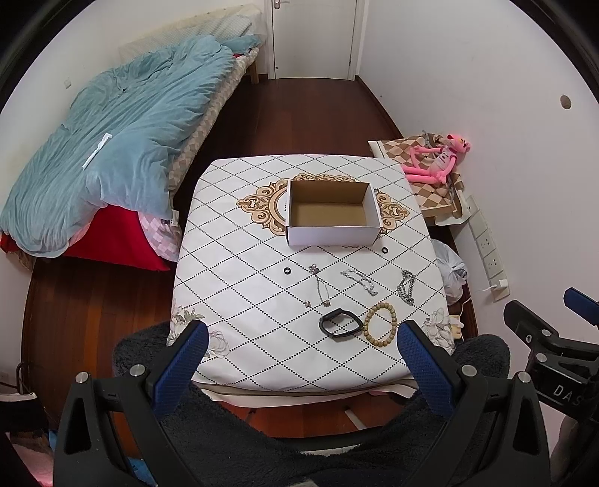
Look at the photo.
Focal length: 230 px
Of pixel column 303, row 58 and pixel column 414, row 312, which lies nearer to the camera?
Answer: pixel column 414, row 312
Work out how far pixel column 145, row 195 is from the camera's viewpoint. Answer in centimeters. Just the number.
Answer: 45.7
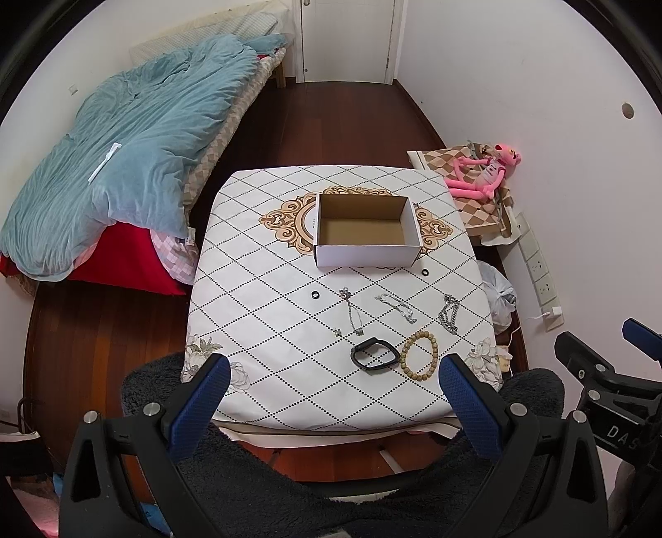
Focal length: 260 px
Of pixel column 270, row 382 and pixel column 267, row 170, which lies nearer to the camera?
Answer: pixel column 270, row 382
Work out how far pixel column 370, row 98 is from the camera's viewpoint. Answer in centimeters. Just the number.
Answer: 171.6
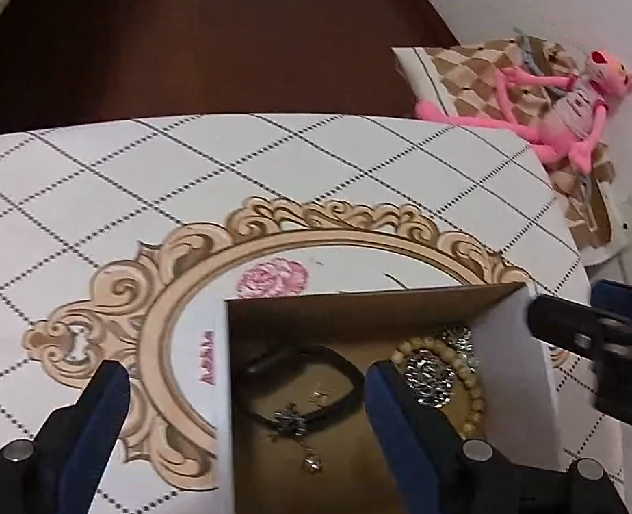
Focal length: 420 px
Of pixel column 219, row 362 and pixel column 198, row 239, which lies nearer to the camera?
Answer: pixel column 219, row 362
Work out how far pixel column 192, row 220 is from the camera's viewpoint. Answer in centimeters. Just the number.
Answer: 27.5
